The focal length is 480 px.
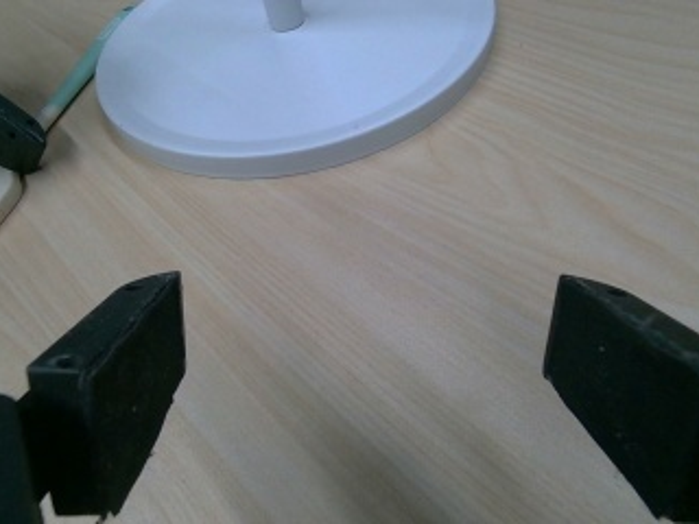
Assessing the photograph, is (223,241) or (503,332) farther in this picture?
(223,241)

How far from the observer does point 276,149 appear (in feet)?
0.627

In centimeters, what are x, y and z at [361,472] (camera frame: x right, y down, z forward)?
(0.3, 5.7, 12.8)

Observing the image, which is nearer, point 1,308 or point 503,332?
point 503,332

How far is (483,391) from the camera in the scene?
5.44 inches

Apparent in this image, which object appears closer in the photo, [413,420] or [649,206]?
[413,420]

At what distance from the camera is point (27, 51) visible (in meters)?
0.287

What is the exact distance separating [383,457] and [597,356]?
0.223ft

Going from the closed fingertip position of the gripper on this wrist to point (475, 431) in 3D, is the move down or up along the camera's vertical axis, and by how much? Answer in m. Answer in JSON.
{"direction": "down", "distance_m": 0.040}

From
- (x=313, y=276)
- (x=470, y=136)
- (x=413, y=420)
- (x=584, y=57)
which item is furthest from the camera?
(x=584, y=57)

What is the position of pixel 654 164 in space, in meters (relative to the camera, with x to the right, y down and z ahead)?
(0.111, -0.036, 0.180)

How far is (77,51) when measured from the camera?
0.278 m

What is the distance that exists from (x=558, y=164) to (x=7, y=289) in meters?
0.219

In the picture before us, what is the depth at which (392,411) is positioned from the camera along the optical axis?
137mm

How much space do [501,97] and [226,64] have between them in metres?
0.132

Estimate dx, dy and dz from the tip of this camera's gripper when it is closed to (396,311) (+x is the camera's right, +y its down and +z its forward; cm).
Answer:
(1.4, 0.9, 4.3)

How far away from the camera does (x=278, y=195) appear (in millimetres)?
191

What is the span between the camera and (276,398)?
142 mm

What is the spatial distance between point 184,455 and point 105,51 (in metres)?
0.226

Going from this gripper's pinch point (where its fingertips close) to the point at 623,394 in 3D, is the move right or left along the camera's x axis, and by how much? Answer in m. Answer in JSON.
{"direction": "right", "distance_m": 0.042}

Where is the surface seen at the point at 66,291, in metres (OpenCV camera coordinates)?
(-0.108, 0.011, 0.174)

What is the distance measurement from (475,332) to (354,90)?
0.393ft

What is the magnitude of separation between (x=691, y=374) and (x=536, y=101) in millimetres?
168

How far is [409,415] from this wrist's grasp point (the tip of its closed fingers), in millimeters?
47

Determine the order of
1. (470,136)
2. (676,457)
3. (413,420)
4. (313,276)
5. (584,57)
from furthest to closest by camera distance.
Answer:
(584,57), (470,136), (313,276), (413,420), (676,457)

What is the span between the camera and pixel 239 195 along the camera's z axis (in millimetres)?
193

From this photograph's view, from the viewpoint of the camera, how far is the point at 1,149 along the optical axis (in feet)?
0.652
